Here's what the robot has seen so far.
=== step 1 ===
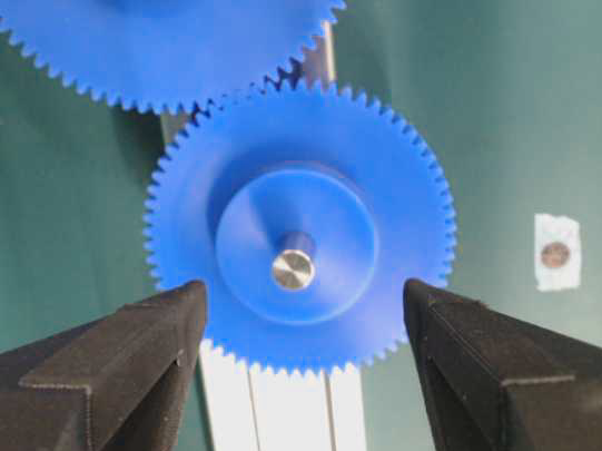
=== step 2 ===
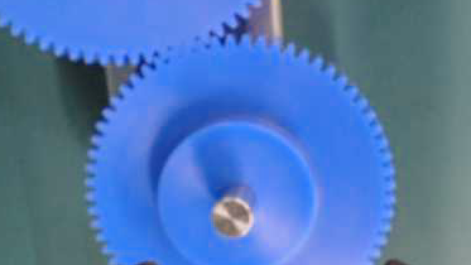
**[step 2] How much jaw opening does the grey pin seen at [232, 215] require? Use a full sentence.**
Side to side, the width of the grey pin seen at [232, 215] is about 1.2 cm.

